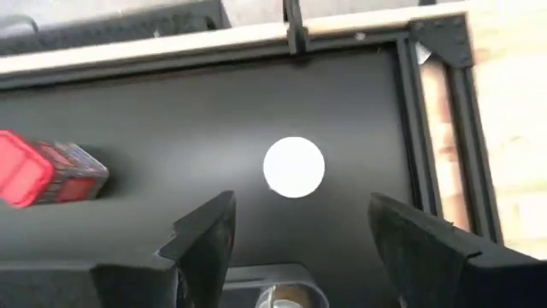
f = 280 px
Would the round white lid at <294, 167> remain out ahead of the end effector after it moves 190 mm forward? Return JSON. Answer: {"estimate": false}
Verify: TCP axis passes within 10 mm of the round white lid at <294, 167>. Return JSON. Answer: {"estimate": false}
